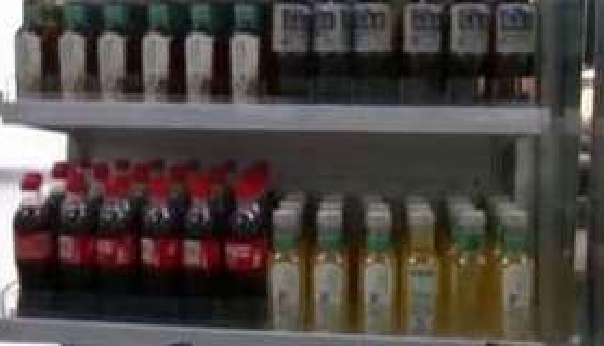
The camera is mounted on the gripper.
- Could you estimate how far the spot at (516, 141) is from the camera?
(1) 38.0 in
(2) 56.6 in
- 2
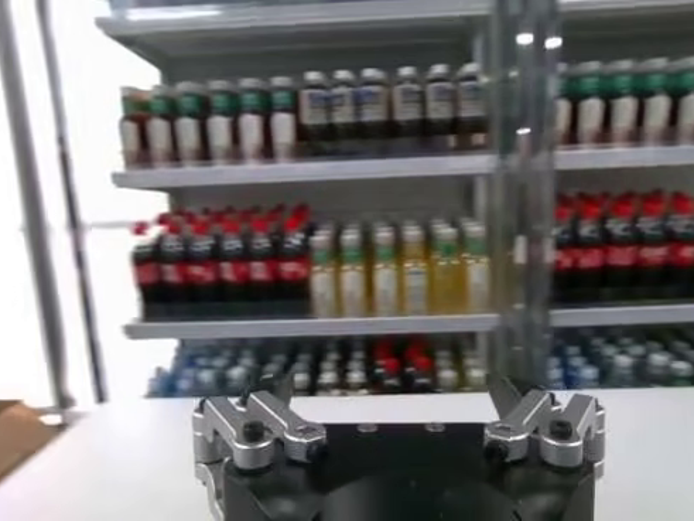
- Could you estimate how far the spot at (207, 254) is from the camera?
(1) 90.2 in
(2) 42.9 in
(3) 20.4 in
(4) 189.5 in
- 2
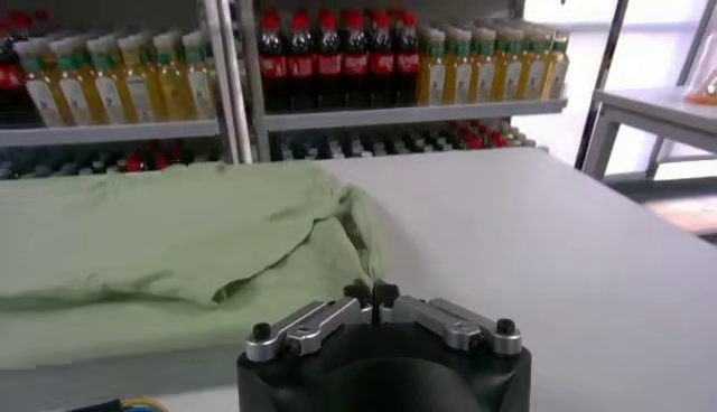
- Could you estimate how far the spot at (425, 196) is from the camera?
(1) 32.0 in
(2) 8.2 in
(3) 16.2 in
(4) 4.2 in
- 3
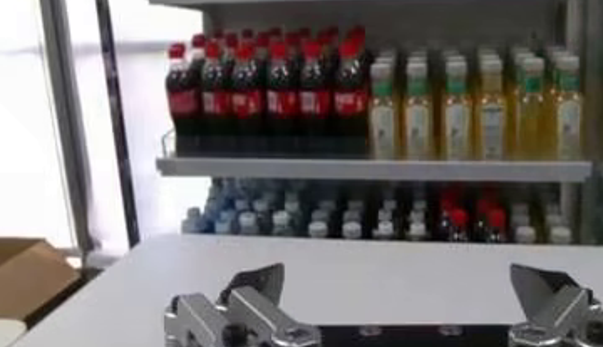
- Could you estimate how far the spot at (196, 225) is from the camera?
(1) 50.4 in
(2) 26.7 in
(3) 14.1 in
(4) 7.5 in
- 1
